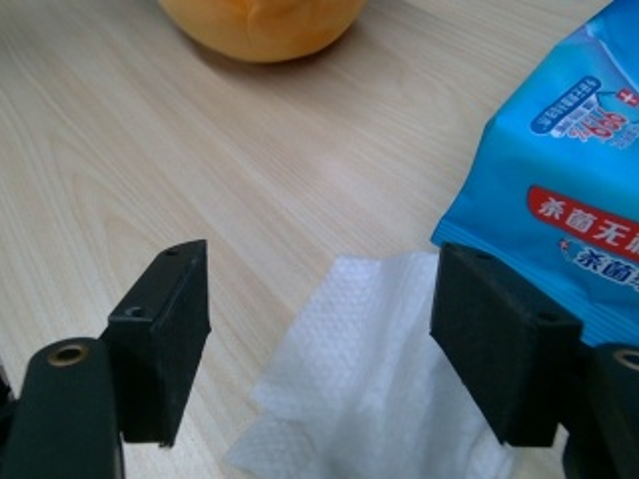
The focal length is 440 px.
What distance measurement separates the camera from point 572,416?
6.9 centimetres

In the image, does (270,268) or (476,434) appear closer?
(476,434)

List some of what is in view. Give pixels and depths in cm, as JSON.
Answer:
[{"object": "wipe pack", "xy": [604, 180], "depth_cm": 12.4}, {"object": "tissue", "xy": [364, 380], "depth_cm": 14.2}]

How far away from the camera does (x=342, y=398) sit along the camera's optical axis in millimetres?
147

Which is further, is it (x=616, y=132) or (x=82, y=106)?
(x=82, y=106)

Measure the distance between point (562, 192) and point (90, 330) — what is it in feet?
0.583

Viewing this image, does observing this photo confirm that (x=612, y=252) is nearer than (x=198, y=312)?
No

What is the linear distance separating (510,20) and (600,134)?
181mm

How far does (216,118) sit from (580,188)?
7.20 inches

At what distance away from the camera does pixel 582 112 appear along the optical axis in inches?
5.51

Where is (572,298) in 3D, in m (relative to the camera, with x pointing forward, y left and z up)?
(0.141, -0.077, -0.018)

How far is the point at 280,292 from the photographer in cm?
17.9

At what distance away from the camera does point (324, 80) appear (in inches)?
10.07

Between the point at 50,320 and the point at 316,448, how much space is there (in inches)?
4.89

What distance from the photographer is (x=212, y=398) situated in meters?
0.156

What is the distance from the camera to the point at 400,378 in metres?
0.131

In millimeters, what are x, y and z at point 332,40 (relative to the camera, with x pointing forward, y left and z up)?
(253, -7, 115)

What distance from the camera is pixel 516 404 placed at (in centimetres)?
7.2
